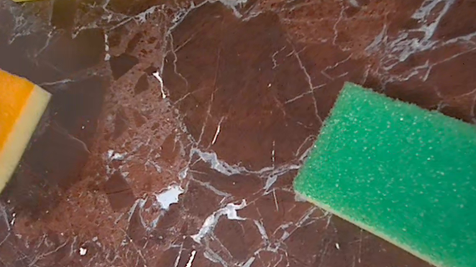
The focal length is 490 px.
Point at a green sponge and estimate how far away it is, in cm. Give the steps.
Pixel: (430, 180)
Edge pixels: (394, 243), (453, 119)
Apparent size = √((453 − 394)² + (243 − 119)²) = 137 px
Physical size ≈ 6.7 cm
Depth = focal length × physical size ÷ apparent size = 490 × 6.7 ÷ 137 = 24.0 cm
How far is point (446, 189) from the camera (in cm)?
24.1
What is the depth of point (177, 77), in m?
0.375
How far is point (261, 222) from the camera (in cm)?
30.2
